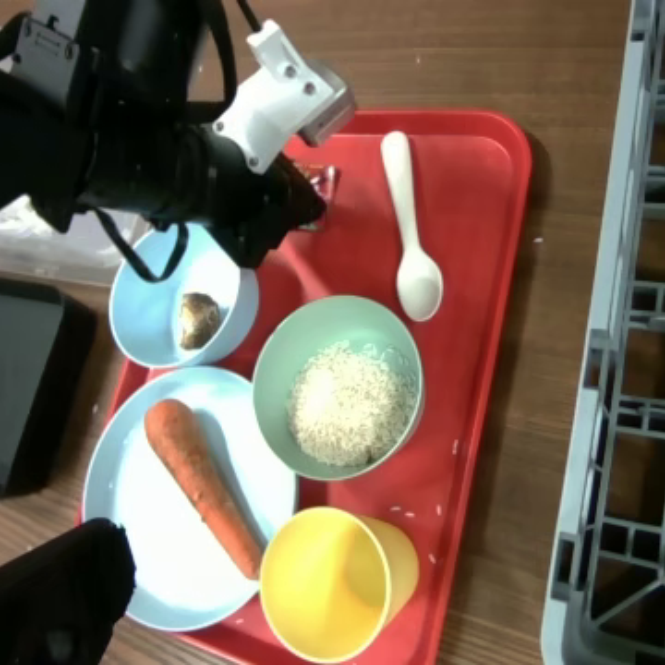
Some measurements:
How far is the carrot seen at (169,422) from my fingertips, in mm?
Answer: 374 mm
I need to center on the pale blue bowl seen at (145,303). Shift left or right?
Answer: left
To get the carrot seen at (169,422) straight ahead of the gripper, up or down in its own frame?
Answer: down
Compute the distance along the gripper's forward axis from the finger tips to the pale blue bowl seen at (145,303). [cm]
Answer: 35.3 cm
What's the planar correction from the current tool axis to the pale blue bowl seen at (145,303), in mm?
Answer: left by 204 mm, down by 100 mm
